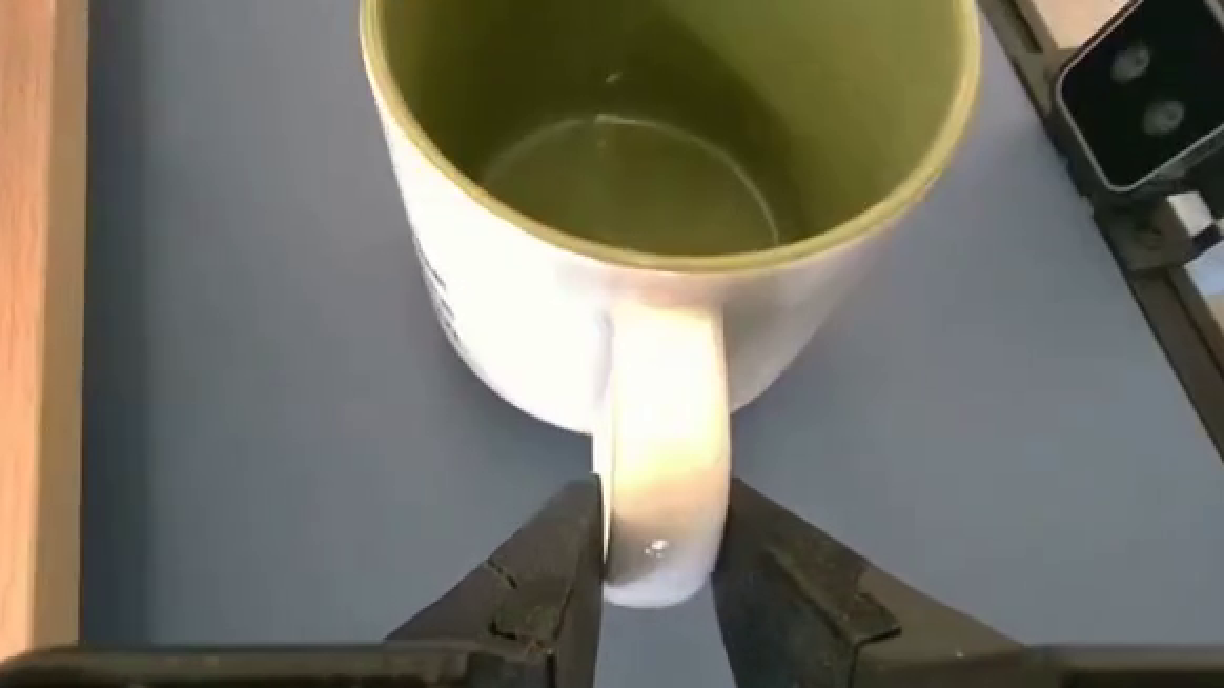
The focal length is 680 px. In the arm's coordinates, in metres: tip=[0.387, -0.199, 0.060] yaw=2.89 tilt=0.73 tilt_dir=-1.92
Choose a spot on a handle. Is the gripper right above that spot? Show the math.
Handle: pixel (661, 434)
Going straight down, the gripper lands at: (657, 503)
Gap right in the image ≈ -0.004 m
Gap up in the image ≈ 0.003 m
Image right, in the arm's axes = (cos(yaw), sin(yaw)) = (cos(2.89), sin(2.89)) = (-0.969, 0.249)
Image up, in the arm's axes = (-sin(yaw), cos(yaw)) = (-0.249, -0.969)
Move = gap right × image right + gap up × image up = -0.004 × (-0.969, 0.249) + 0.003 × (-0.249, -0.969) = (0.003, -0.004) m
Goal = tip + move = (0.387, -0.199) + (0.003, -0.004) = (0.390, -0.203) m
Length of the move = √(0.003² + (-0.004)²) = 0.005 m
Lined up (within 0.02 m)? 0.005 < 0.02, so yes
